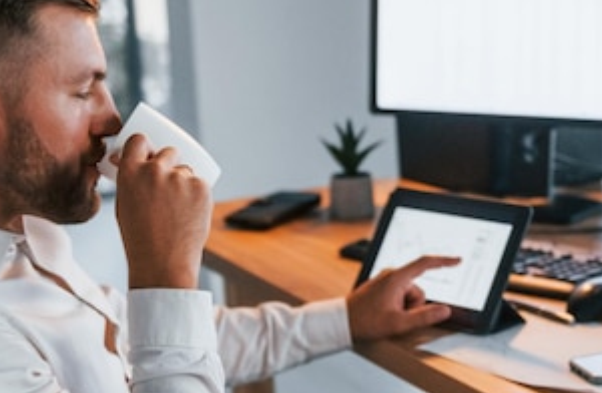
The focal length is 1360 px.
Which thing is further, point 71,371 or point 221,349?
point 221,349

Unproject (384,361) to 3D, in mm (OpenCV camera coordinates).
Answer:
(104, 206, 1701)

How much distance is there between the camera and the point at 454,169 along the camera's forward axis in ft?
7.83

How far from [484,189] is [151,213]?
1.12m

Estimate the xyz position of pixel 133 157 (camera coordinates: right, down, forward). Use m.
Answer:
(-0.17, -0.04, 1.38)

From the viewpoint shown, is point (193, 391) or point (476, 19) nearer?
point (193, 391)

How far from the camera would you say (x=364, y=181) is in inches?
91.6

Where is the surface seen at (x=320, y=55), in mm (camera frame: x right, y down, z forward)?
(54, -401, 3869)

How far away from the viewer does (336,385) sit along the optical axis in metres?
3.36

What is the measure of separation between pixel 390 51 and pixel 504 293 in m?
0.68

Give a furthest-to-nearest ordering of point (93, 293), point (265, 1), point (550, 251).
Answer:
point (265, 1), point (550, 251), point (93, 293)

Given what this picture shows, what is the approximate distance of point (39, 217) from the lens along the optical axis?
4.72ft

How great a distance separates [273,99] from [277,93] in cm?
2

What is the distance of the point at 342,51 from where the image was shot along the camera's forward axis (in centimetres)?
390

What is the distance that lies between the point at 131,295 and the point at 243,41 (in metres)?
2.54

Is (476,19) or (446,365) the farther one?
(476,19)

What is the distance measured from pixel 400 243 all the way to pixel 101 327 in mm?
507

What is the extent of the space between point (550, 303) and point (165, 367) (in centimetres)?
67

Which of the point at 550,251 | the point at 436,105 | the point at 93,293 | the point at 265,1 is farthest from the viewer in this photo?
the point at 265,1

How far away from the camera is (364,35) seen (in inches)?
154

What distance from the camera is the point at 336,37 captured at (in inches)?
153

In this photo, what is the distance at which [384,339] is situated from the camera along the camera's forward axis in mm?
1701

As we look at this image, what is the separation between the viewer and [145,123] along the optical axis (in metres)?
1.51
